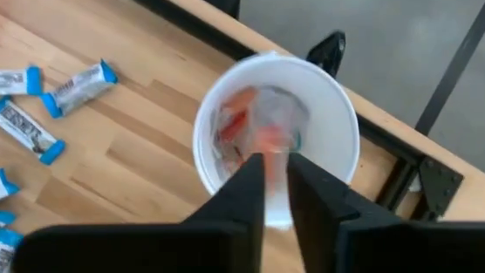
Query: Where along the depth axis is the candy @ (3, 112), counting from the camera?
(A) 33.1 cm
(B) 58.1 cm
Result: A
Query: am i left of the candy @ (3, 112)
(A) Yes
(B) No
Result: B
Query: how far from the white cup are the gripper tips right now
(A) 7.6 cm
(B) 15.8 cm
Result: B
